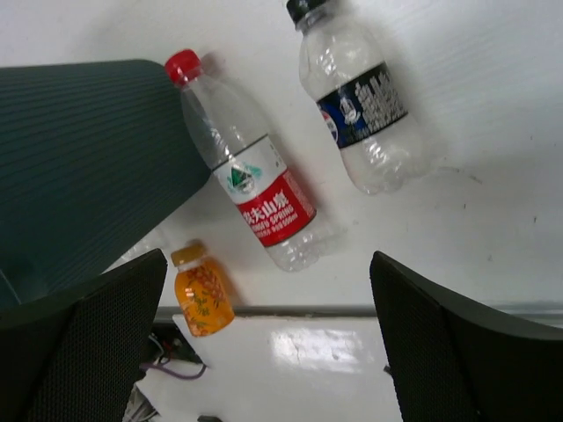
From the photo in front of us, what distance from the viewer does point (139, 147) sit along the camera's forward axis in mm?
281

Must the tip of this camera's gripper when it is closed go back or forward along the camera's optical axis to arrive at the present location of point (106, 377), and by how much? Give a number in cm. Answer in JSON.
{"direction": "back", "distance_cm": 5.1}

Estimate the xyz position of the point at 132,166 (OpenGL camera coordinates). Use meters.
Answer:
(-0.119, 0.040, -0.273)

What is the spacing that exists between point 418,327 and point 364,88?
7.06 inches

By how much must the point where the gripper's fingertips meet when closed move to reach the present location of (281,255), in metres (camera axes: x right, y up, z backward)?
(0.006, -0.021, -0.182)

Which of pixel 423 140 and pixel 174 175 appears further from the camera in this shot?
pixel 174 175

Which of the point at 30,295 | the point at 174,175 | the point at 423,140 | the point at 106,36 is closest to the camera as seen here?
the point at 30,295

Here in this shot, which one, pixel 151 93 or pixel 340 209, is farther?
pixel 340 209

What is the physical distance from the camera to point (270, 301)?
1.537 feet

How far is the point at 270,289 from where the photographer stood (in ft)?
1.494

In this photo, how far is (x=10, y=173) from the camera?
0.191 meters

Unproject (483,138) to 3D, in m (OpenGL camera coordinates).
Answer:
(0.151, 0.059, -0.256)

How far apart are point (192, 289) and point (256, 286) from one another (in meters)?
0.084

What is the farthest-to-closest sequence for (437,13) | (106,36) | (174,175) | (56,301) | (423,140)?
(106,36), (174,175), (423,140), (437,13), (56,301)

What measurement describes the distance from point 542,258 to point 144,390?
925 millimetres

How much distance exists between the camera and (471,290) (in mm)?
325

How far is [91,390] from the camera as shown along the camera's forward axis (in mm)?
91

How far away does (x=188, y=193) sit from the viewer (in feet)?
1.244

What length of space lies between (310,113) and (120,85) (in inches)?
6.40

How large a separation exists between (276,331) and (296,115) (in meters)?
0.309

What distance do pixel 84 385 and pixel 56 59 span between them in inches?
18.15

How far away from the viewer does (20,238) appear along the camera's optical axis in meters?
0.192

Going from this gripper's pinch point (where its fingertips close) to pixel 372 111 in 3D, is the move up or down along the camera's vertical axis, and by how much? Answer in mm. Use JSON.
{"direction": "up", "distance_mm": 89}

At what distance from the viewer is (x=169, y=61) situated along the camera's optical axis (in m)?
0.296

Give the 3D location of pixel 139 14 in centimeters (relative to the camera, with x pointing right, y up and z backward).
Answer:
(-14.0, 19.8, -33.4)

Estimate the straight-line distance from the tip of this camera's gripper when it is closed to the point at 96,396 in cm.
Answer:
7.9

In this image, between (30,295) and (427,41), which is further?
(427,41)
